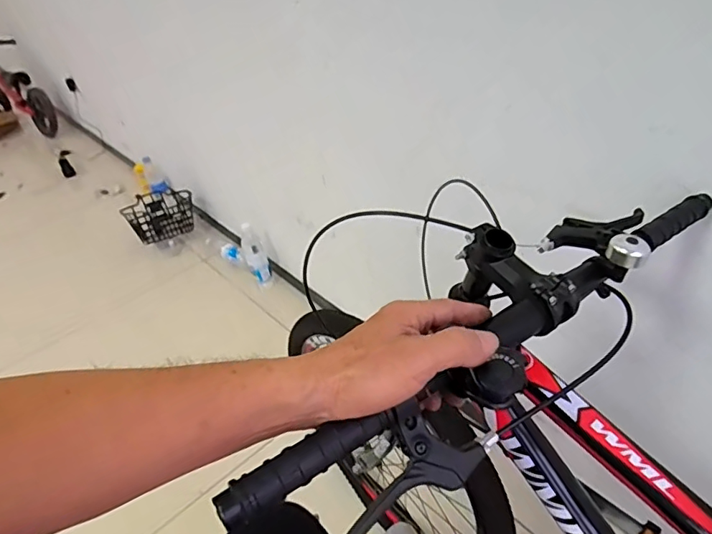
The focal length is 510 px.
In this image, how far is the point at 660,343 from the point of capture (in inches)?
26.72

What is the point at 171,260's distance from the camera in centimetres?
193.7

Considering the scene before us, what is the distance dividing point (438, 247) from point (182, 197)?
119.7 cm

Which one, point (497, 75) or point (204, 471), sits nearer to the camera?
point (497, 75)

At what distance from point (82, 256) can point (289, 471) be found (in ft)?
7.04

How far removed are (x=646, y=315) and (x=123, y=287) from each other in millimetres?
1787

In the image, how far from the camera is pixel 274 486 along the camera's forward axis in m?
0.31

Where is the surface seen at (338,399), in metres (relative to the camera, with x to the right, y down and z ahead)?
(-0.011, 0.083, 0.320)

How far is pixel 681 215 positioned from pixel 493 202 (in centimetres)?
28.5

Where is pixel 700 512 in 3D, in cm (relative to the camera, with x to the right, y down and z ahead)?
(29.9, 21.3, 42.5)

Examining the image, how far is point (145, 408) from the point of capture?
296mm

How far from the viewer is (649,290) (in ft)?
2.18

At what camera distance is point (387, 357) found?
31.8cm

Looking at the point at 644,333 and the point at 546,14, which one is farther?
the point at 644,333

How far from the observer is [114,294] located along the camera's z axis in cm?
194.7

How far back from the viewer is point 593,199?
68.1 centimetres

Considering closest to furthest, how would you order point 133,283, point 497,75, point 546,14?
point 546,14, point 497,75, point 133,283

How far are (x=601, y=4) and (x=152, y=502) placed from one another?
1191 mm

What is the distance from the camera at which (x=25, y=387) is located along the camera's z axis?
29.2 centimetres

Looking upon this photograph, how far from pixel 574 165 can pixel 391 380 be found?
0.51m

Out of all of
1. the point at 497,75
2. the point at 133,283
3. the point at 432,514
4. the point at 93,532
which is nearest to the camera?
the point at 497,75

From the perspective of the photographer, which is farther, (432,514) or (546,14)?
(432,514)

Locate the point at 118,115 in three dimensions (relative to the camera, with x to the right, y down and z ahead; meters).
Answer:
(-1.026, -0.658, 2.275)
